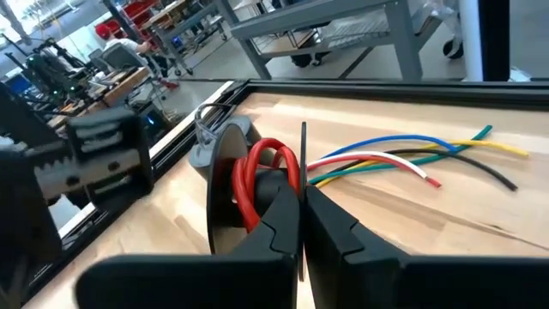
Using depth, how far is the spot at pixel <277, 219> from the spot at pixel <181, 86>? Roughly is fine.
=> 463 centimeters.
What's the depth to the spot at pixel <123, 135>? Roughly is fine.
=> 15 centimeters.
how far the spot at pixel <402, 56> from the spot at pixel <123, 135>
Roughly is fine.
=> 133 centimeters.
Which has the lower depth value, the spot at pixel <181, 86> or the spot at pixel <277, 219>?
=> The spot at pixel <277, 219>.
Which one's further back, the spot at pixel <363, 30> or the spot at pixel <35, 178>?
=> The spot at pixel <363, 30>.
